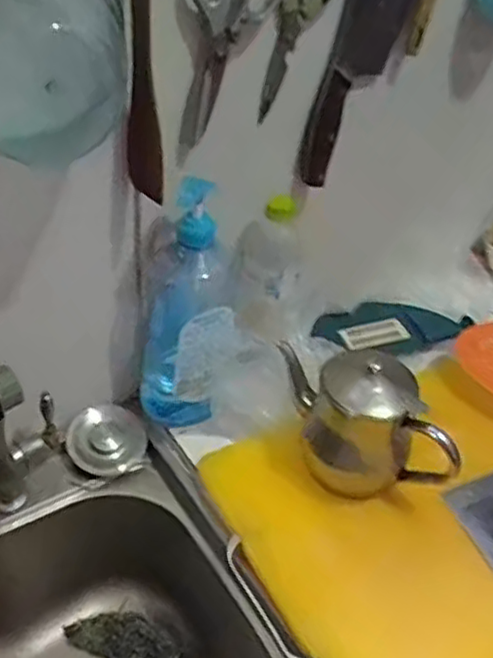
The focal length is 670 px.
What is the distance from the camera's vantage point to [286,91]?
657mm

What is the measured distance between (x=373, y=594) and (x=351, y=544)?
0.150 feet

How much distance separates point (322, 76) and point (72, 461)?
47.5cm

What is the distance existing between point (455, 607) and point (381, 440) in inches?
6.40

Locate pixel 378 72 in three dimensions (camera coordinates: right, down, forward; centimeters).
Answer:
(14.7, -28.6, 74.0)

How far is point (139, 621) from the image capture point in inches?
29.33

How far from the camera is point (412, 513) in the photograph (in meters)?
0.659

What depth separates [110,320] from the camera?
70.6 cm

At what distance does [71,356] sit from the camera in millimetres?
734

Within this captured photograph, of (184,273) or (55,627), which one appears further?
(55,627)

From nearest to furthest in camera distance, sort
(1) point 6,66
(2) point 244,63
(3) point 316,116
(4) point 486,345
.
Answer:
(1) point 6,66
(2) point 244,63
(3) point 316,116
(4) point 486,345

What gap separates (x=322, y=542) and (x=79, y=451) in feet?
0.888

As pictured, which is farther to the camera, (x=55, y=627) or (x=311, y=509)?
(x=55, y=627)

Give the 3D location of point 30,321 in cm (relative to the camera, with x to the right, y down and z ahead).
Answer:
(-22.9, -0.8, 71.4)

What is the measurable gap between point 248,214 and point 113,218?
149mm

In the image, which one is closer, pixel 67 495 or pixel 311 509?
pixel 311 509

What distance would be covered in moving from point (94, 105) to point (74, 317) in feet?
0.808

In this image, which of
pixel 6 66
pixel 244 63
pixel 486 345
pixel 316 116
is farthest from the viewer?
pixel 486 345

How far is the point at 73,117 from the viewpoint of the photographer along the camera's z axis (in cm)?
54.1

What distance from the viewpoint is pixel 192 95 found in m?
0.605

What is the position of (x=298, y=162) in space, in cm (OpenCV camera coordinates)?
(5.5, -17.7, 71.3)

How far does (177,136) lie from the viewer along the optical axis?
63.1 cm

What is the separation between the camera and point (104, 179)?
1.977 ft
